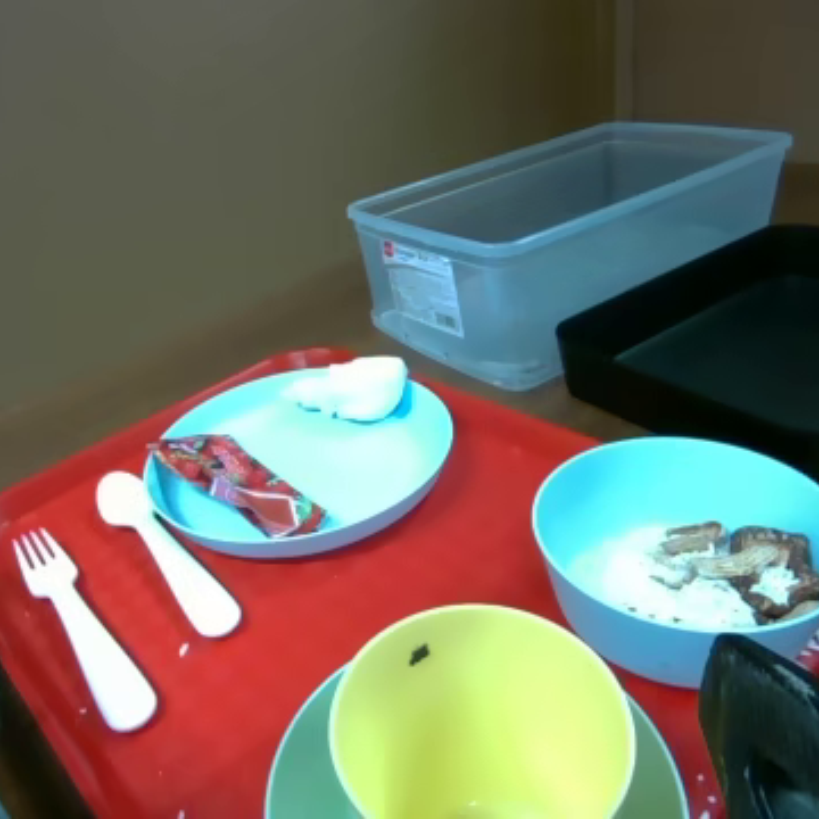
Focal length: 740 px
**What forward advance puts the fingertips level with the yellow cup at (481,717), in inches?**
Roughly 3.6 inches.

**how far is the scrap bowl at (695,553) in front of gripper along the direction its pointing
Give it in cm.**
Roughly 19.3 centimetres.

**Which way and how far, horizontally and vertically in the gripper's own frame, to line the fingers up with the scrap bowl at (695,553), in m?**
Right: 0.153 metres, down: 0.127 metres.

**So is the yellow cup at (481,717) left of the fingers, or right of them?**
Right.

